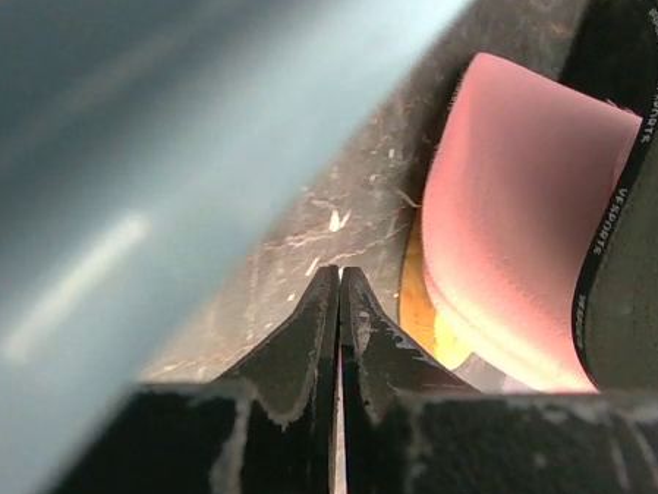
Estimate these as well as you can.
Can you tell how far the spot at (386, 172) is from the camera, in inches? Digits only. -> 8.7
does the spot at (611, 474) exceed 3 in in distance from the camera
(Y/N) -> N
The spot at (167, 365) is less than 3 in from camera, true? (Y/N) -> N
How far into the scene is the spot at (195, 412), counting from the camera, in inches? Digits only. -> 1.3
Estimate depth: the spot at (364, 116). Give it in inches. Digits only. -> 7.5
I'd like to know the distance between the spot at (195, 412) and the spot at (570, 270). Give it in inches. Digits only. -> 7.9
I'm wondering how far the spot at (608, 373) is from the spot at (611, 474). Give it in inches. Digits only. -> 6.6
